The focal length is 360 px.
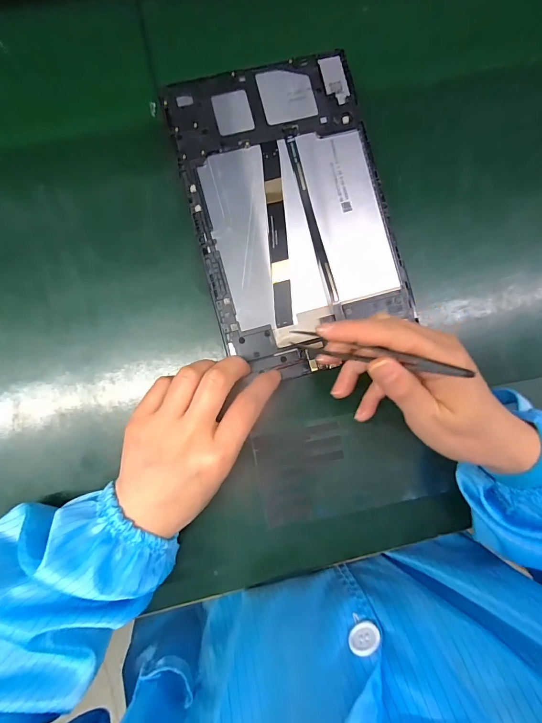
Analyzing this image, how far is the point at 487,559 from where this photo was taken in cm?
27.5

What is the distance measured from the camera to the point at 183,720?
0.736 ft

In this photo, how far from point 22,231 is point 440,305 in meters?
0.357

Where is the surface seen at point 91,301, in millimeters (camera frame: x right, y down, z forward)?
(-149, -49, 297)

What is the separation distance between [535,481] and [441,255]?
0.191 m

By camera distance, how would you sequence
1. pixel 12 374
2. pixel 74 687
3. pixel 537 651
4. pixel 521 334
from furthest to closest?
pixel 521 334 > pixel 12 374 > pixel 74 687 > pixel 537 651

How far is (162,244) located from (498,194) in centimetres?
29.9

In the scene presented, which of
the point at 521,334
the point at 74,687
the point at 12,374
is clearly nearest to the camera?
the point at 74,687

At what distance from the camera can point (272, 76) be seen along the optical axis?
0.284 m

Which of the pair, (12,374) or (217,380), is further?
(12,374)

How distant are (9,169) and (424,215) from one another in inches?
13.80

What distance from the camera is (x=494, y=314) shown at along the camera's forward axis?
12.45 inches

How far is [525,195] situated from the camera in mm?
320

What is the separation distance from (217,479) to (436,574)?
0.182 meters

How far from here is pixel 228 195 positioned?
279 mm

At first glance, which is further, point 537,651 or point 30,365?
point 30,365

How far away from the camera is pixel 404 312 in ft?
0.926

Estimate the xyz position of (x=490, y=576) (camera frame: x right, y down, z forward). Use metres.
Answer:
(0.156, 0.153, 0.256)

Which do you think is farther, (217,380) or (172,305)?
(172,305)

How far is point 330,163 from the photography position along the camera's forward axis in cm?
28.8

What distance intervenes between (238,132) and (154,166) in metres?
0.076

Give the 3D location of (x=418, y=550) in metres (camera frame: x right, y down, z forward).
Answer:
(0.125, 0.159, 0.304)

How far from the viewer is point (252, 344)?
10.92 inches
